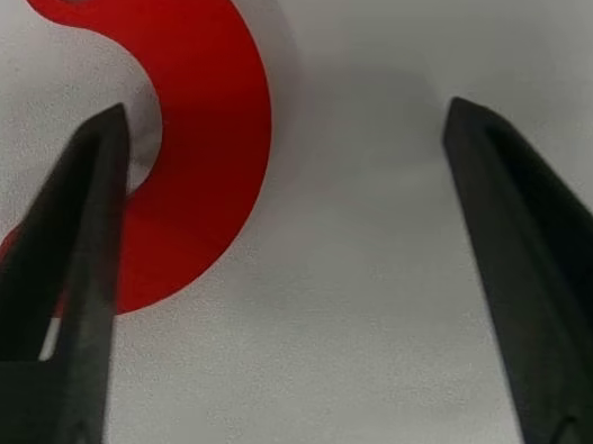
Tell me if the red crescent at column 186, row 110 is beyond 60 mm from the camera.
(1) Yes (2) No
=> (1)
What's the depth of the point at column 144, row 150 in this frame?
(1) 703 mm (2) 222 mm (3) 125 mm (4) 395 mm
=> (3)
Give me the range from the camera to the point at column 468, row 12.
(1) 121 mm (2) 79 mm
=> (1)
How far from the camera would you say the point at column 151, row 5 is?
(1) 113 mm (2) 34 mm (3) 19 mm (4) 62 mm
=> (1)
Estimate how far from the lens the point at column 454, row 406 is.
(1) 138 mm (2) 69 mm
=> (1)
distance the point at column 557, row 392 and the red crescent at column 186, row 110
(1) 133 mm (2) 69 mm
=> (2)
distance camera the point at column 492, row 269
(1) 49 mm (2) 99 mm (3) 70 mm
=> (2)
